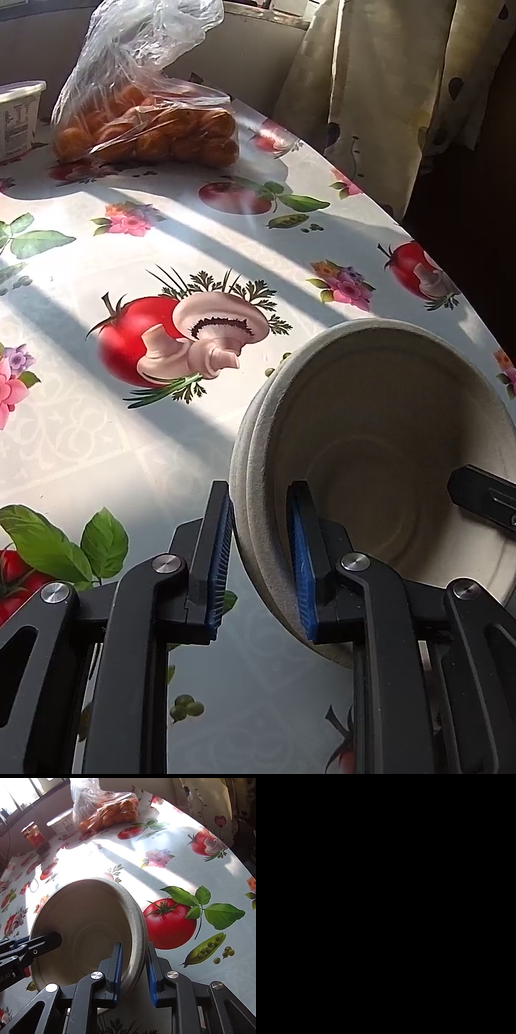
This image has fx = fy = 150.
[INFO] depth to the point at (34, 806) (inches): 19.7
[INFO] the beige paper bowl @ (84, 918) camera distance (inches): 6.4
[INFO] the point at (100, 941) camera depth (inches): 6.2
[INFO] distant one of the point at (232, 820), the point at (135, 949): point at (232, 820)
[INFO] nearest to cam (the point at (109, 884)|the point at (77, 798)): point at (109, 884)
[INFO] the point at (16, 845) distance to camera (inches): 24.0
